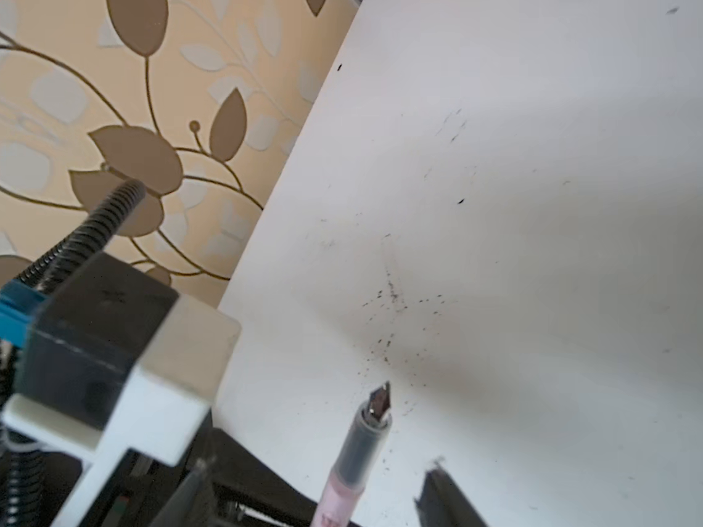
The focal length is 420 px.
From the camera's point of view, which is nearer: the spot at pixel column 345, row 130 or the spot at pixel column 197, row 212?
spot at pixel column 345, row 130
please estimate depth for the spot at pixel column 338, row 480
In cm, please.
13.2
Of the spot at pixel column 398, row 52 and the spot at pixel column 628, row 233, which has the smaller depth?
spot at pixel column 628, row 233
